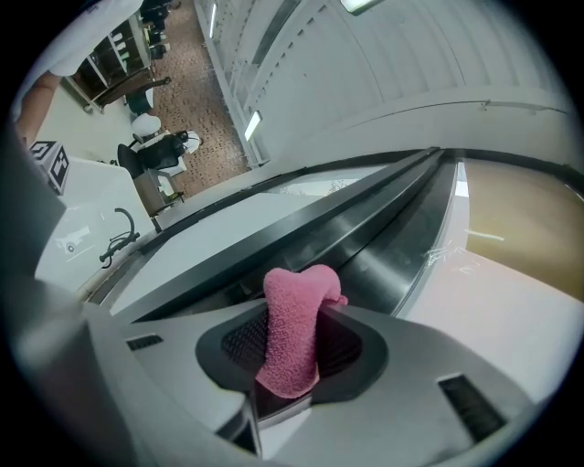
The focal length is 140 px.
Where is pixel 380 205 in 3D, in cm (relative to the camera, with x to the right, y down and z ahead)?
(13.3, -4.2, 18.4)

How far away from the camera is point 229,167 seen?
3.359 m

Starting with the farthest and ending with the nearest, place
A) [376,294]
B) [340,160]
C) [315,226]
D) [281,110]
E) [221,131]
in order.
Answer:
[221,131], [281,110], [340,160], [315,226], [376,294]

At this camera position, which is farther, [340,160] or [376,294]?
[340,160]

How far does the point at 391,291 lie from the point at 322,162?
1833 mm

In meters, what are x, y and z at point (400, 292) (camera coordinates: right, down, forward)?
(0.103, 0.057, 0.105)

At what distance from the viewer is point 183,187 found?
9.624ft

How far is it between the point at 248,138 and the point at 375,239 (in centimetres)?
354.8

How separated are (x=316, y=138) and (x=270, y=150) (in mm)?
1628

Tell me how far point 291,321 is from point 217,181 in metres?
4.067

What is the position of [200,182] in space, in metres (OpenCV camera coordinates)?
(-2.410, -1.340, 3.113)

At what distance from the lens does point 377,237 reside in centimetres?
17.6

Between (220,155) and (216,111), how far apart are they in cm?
130.5

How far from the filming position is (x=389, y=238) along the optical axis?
0.167 m

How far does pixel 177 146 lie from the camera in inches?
58.89

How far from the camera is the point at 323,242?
15.2 cm

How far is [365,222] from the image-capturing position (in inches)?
6.38

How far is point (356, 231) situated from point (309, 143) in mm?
1931

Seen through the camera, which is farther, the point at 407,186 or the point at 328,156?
the point at 328,156

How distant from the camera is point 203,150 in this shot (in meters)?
2.911

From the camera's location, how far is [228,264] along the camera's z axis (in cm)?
15.0

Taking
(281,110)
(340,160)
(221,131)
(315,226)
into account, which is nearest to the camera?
(315,226)

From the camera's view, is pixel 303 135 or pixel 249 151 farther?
pixel 249 151
